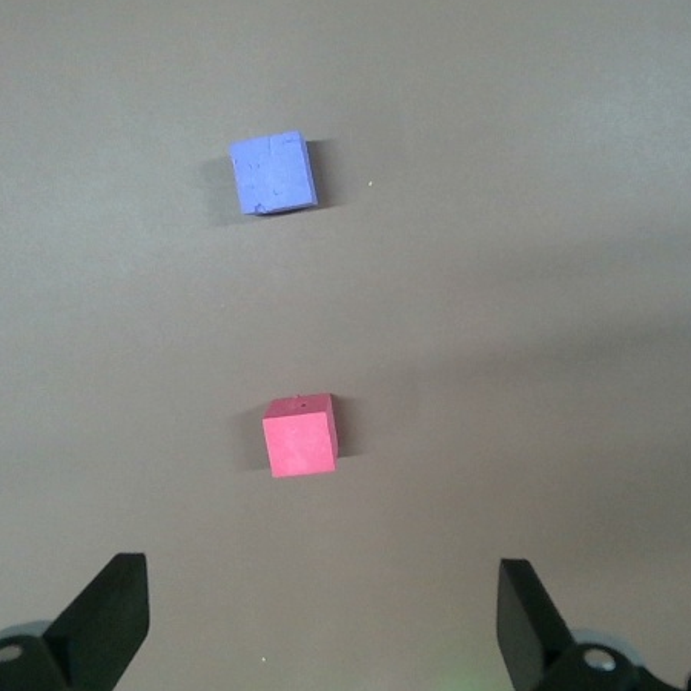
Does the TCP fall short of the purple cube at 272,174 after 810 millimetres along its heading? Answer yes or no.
no
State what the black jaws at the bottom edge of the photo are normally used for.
Gripping and picking up objects
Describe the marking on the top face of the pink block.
Small dark hole-like spots
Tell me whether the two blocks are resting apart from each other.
Yes, the two blocks are resting apart from each other.
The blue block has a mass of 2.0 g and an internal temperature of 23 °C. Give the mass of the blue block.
The blue block has a mass of 2.0 g.
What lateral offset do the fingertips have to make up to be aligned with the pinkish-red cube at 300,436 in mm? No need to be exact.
That's 47 millimetres left.
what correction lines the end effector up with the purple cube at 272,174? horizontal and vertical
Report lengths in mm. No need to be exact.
Move 64 millimetres left and 194 millimetres up to align with the purple cube at 272,174.
